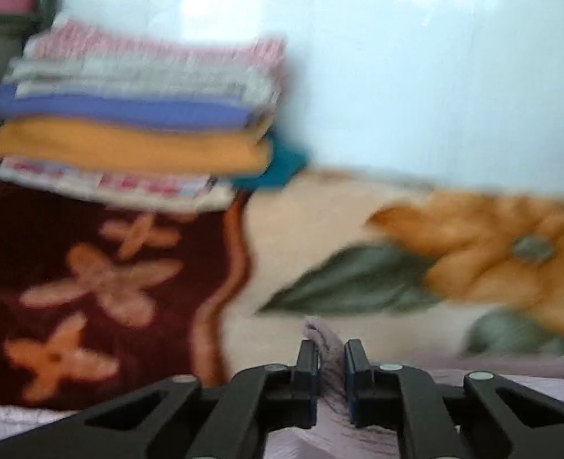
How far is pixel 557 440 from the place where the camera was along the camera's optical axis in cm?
5.5

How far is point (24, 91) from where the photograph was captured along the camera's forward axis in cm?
54.0

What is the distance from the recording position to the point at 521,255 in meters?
0.555

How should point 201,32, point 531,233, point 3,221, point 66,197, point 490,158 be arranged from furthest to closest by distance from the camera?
point 490,158 → point 201,32 → point 531,233 → point 66,197 → point 3,221

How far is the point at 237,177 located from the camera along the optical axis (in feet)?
1.990

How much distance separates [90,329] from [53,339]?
36 mm

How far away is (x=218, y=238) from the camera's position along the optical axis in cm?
54.2

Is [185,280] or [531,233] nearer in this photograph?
[185,280]

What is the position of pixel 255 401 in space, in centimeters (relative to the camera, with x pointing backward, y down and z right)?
(-8.4, 3.7, -0.6)

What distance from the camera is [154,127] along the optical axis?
0.573 metres

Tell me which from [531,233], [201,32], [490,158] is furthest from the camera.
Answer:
[490,158]

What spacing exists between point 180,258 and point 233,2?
52.7 cm

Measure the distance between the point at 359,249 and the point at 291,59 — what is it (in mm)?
434

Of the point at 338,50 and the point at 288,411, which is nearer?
the point at 288,411

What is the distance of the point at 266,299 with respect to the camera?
1.389 feet

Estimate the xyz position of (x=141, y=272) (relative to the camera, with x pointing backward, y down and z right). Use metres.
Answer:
(-0.454, 0.047, -0.161)

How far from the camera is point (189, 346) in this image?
335 mm

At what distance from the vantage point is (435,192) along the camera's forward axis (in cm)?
69.6

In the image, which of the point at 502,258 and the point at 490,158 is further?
the point at 490,158

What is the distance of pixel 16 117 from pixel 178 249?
1.224 ft

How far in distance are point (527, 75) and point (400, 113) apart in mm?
312

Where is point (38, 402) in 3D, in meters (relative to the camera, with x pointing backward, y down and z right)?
(-0.253, 0.124, -0.186)

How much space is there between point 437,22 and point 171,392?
2.782 feet
